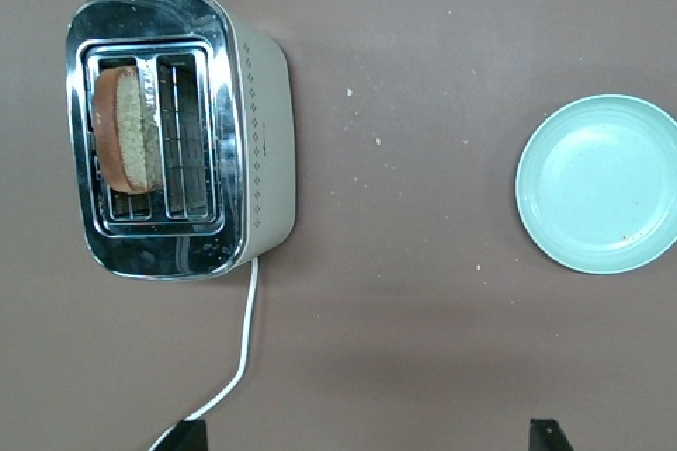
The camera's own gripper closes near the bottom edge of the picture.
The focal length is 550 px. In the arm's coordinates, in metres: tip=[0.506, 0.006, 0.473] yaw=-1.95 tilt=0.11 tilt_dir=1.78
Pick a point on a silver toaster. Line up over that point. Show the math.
Silver toaster: pixel (211, 75)
Where the gripper would land: (433, 217)
Error right in the image ~ -0.176 m
Error up in the image ~ 0.145 m
Image right, in the arm's axes = (cos(yaw), sin(yaw)) = (cos(-1.95), sin(-1.95)) = (-0.370, -0.929)
Image up, in the arm's axes = (-sin(yaw), cos(yaw)) = (0.929, -0.370)
Move = error right * image right + error up * image up = -0.176 * (-0.370, -0.929) + 0.145 * (0.929, -0.370) = (0.200, 0.110) m
Goal = tip + move = (0.506, 0.006) + (0.200, 0.110) = (0.706, 0.116) m
Distance to move = sqrt(0.200**2 + 0.110**2) = 0.228 m
Lined up to begin with (within 0.02 m)? 0.228 >= 0.02, so no
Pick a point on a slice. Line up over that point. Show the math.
Slice: pixel (127, 135)
Where the gripper would land: (433, 217)
Error right in the image ~ -0.234 m
Error up in the image ~ 0.096 m
Image right, in the arm's axes = (cos(yaw), sin(yaw)) = (cos(-1.95), sin(-1.95)) = (-0.370, -0.929)
Image up, in the arm's axes = (-sin(yaw), cos(yaw)) = (0.929, -0.370)
Move = error right * image right + error up * image up = -0.234 * (-0.370, -0.929) + 0.096 * (0.929, -0.370) = (0.176, 0.182) m
Goal = tip + move = (0.506, 0.006) + (0.176, 0.182) = (0.682, 0.188) m
Distance to move = sqrt(0.176**2 + 0.182**2) = 0.253 m
Lined up to begin with (within 0.02 m)? 0.253 >= 0.02, so no
